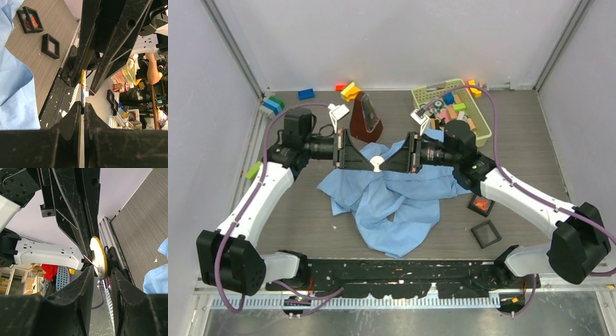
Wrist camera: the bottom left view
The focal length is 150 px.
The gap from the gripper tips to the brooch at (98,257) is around 16 millimetres.
